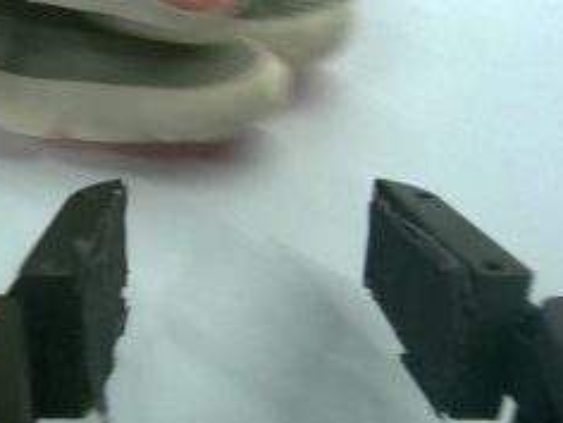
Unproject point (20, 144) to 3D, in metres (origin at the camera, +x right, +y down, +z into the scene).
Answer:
(-0.076, -0.019, 0.142)

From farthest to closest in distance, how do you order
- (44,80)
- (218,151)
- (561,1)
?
(561,1) → (218,151) → (44,80)

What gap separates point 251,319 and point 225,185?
3.9 centimetres

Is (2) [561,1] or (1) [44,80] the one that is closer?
(1) [44,80]

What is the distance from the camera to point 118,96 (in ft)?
0.385

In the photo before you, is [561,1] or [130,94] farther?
[561,1]

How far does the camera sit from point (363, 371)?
13.0 centimetres

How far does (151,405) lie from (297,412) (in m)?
0.033

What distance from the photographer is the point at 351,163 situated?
0.518 feet

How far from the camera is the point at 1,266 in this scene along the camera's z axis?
0.123m

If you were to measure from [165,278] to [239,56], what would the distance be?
58 millimetres

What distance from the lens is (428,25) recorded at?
19.2 cm

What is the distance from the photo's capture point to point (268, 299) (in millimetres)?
133

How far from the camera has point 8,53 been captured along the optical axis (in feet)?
0.371

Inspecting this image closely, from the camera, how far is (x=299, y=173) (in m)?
0.153

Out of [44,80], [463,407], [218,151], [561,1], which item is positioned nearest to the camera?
[463,407]

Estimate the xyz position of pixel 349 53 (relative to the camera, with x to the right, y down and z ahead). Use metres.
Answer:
(0.022, -0.054, 0.180)

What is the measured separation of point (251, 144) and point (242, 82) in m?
0.036

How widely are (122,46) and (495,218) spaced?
0.112 meters

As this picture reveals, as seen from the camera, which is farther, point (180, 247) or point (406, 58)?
point (406, 58)

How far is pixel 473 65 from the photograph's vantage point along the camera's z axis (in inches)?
7.32

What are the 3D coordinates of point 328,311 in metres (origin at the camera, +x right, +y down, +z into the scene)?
(0.011, 0.025, 0.134)

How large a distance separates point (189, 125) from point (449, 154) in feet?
0.276
